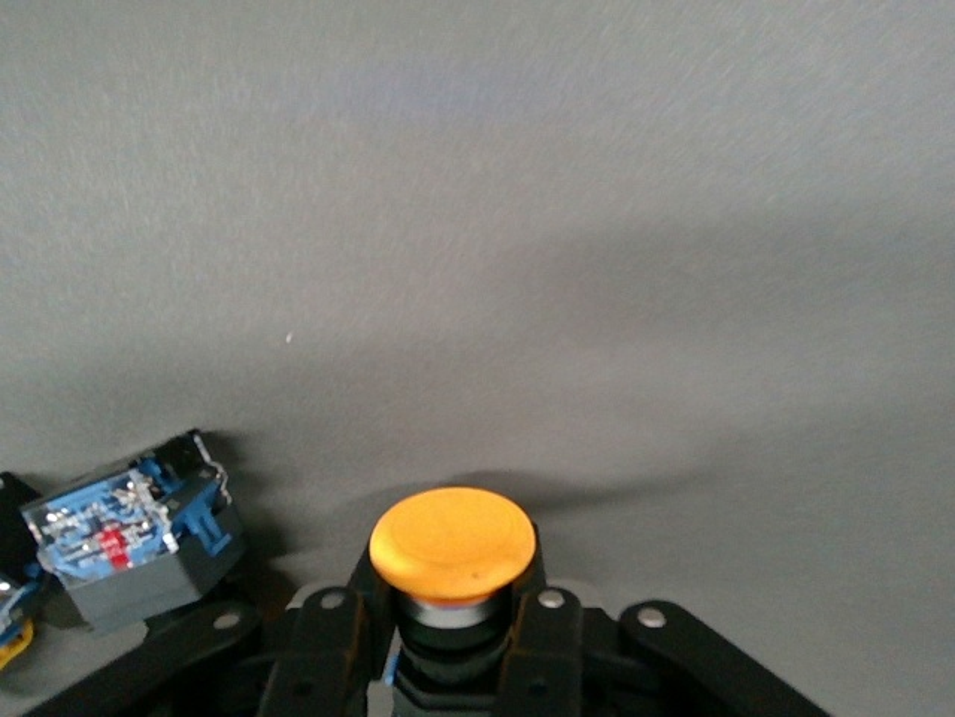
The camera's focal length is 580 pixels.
Operator: Can I get the width of the yellow-orange cap at <449, 544>, in millimetres? Leave out the unit.
Robot: 38
Operator: Depth estimate for the yellow-orange cap at <449, 544>, please. (Unit: millimetres) Leave out the unit.
Robot: 131
